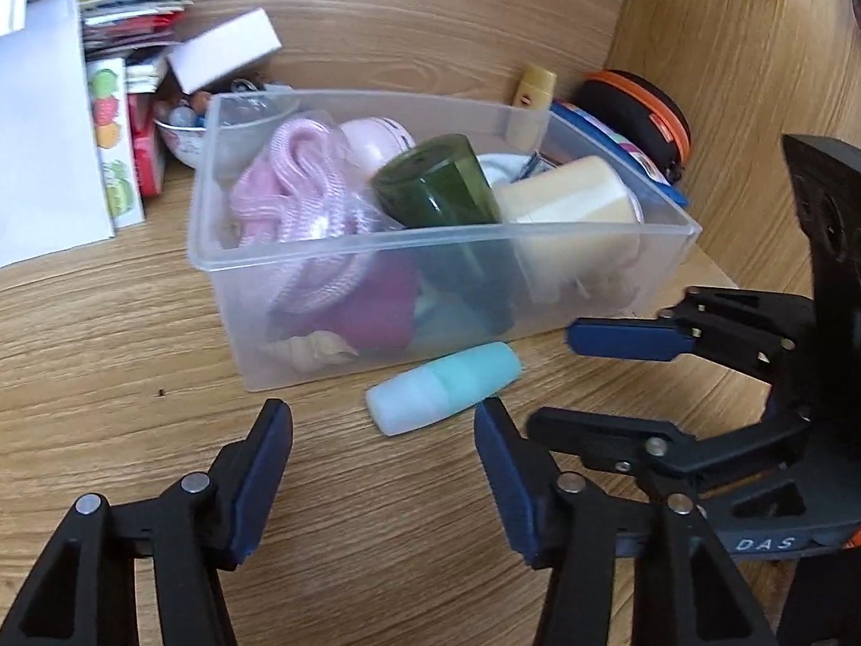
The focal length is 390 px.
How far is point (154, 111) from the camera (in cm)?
20.1
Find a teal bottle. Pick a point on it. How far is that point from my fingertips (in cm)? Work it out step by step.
Where the fingertips would meet: at (383, 408), depth ≈ 13.1 cm
Teal bottle: at (444, 387), depth ≈ 15.0 cm
Ahead = object depth - fingertip depth = 15.0 - 13.1 = 1.9 cm
Right of the fingertips ≈ 2.4 cm
Down from the fingertips ≈ -0.3 cm
Distance = sqrt(ahead^2 + right^2 + down^2) = sqrt(1.9^2 + 2.4^2 + (-0.3)^2) = 3.1 cm
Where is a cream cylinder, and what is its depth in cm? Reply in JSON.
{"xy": [569, 203], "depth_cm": 15.8}
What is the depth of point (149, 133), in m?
0.190
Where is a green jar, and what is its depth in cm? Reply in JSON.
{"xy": [436, 184], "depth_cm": 13.1}
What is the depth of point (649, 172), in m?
0.298
